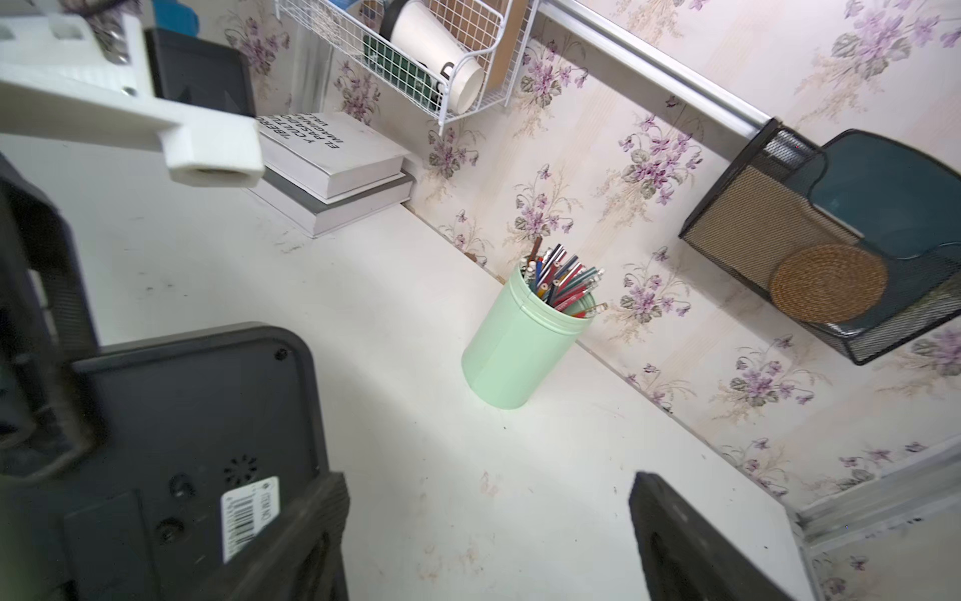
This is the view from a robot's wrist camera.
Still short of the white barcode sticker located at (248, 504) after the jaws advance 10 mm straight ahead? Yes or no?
yes
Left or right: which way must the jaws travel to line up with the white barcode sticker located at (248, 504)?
Left!
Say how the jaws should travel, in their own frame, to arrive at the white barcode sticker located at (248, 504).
Left: 94 mm, down: 39 mm, forward: 21 mm
